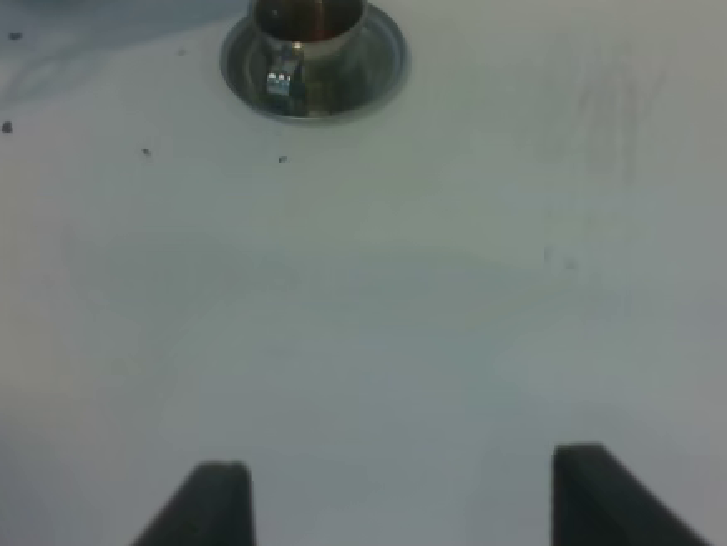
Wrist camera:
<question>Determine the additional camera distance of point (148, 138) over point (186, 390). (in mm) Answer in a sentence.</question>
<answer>Point (148, 138) is 87 millimetres farther back.</answer>
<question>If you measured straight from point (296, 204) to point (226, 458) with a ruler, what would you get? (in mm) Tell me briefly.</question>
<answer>Looks like 136 millimetres.</answer>
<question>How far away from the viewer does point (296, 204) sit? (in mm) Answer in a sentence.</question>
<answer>I'd estimate 489 millimetres.</answer>
